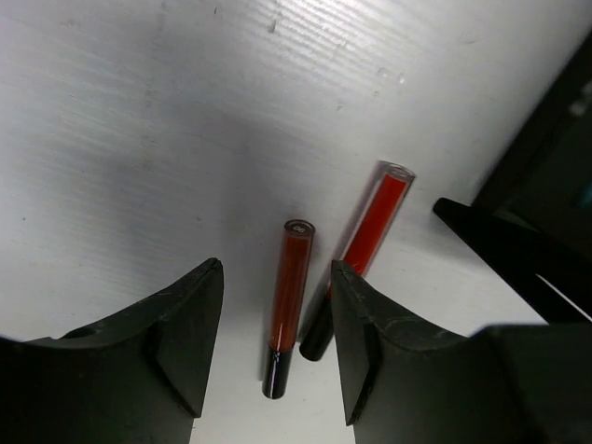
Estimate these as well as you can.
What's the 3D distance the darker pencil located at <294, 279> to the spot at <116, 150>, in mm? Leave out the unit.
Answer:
86
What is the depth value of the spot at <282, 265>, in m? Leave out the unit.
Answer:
0.158
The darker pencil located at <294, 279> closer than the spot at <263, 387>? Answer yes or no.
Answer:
Yes.
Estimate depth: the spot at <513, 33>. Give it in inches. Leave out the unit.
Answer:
5.3
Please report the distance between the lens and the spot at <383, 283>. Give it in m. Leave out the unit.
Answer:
0.184
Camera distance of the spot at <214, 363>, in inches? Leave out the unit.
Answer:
7.5
